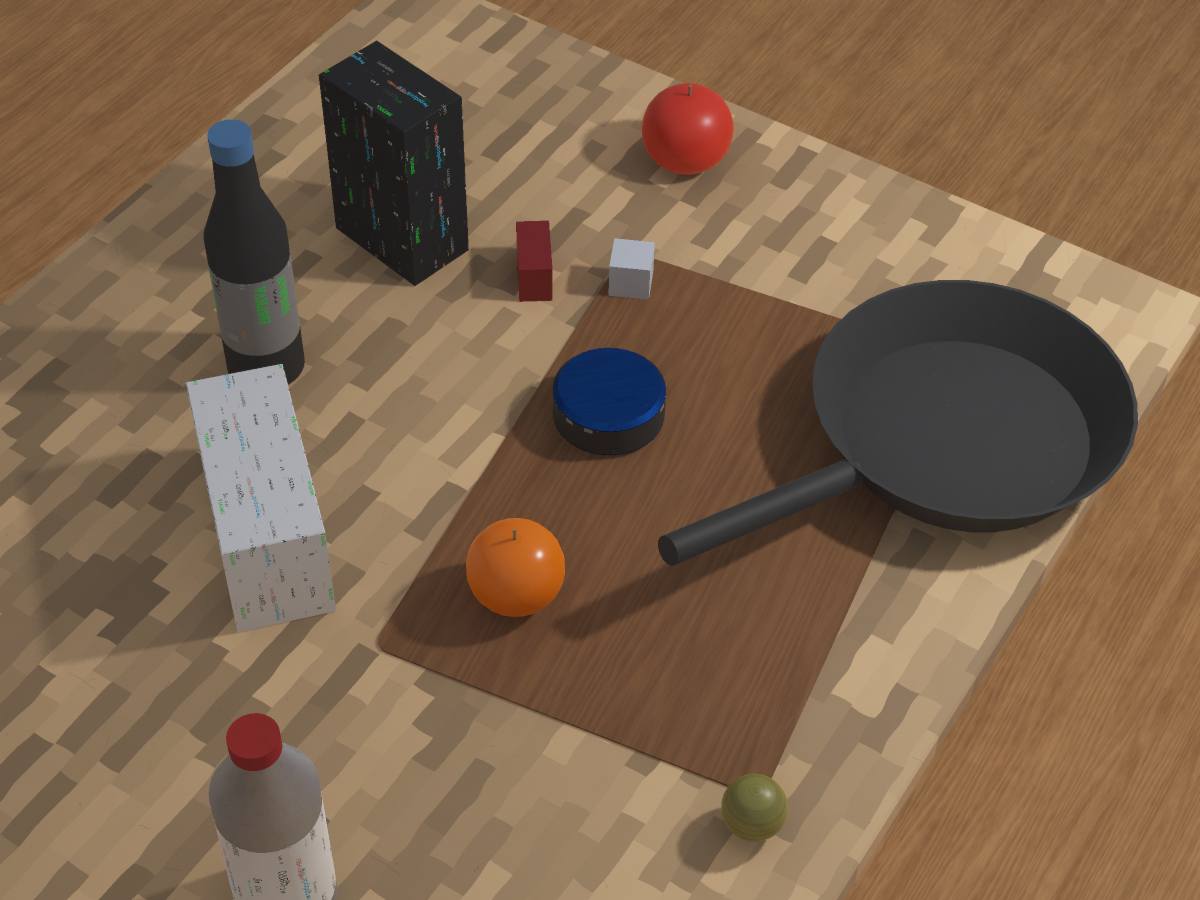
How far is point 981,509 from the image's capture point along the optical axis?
147.2cm

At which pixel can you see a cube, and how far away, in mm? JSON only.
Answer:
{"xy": [631, 268], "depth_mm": 1590}

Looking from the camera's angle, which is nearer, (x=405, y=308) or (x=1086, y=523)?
(x=405, y=308)

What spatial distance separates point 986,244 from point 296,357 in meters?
0.574

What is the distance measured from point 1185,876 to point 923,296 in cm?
92.9

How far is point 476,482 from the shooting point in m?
1.489

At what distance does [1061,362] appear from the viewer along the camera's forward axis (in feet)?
5.100

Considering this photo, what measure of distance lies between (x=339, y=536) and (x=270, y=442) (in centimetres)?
9.9

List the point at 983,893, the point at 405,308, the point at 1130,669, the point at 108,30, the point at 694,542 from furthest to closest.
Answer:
the point at 108,30 > the point at 1130,669 > the point at 983,893 > the point at 405,308 > the point at 694,542

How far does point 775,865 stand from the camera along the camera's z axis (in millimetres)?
1285

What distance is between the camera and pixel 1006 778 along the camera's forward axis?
7.417 ft

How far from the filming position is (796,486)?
4.653ft

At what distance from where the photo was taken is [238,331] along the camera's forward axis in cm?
149.7

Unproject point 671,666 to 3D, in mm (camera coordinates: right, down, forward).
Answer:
(49, 149, 1382)

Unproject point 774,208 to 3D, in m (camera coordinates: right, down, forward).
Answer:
(0.146, -0.203, 1.689)

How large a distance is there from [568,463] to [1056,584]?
3.653ft

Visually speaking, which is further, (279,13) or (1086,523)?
(279,13)

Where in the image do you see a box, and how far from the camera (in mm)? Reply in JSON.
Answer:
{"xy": [396, 161], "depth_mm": 1531}

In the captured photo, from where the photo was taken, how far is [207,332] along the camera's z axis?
1585mm
